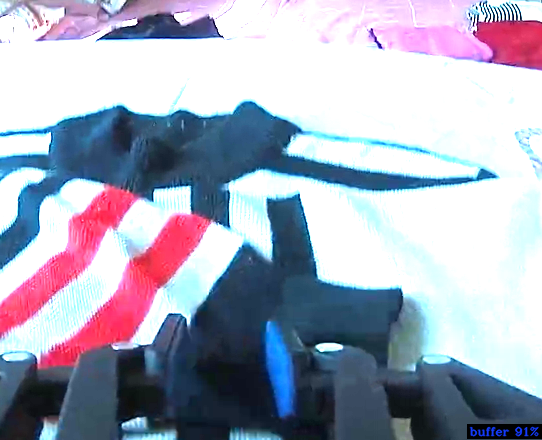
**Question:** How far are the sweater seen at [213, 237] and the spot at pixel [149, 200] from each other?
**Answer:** 43 mm

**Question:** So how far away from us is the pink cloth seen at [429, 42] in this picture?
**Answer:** 1034 mm

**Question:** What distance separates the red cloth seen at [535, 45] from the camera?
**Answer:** 1045 mm

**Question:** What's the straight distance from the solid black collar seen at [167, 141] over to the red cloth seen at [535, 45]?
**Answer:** 1118 mm

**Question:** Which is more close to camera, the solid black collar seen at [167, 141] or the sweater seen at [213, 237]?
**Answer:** the sweater

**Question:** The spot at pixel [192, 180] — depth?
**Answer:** 248 mm

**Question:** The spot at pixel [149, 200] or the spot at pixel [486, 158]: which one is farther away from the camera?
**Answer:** the spot at pixel [486, 158]

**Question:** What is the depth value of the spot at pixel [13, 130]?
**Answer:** 314 mm

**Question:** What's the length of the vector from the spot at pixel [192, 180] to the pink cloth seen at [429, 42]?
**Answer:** 962 mm

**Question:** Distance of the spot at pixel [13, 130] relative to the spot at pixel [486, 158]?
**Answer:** 319 mm

